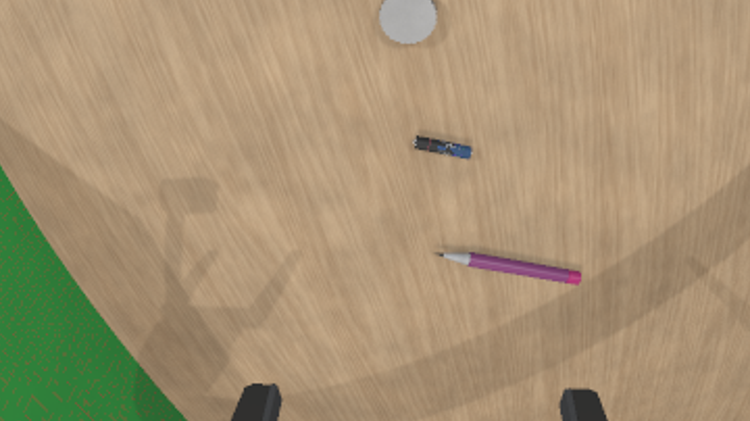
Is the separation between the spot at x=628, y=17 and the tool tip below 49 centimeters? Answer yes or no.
yes
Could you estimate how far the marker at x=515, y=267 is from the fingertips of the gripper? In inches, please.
14.3
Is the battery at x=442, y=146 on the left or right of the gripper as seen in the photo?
right
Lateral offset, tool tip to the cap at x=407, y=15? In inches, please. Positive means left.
0.5
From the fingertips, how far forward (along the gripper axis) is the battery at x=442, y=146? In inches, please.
11.4
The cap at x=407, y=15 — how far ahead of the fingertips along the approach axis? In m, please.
0.288
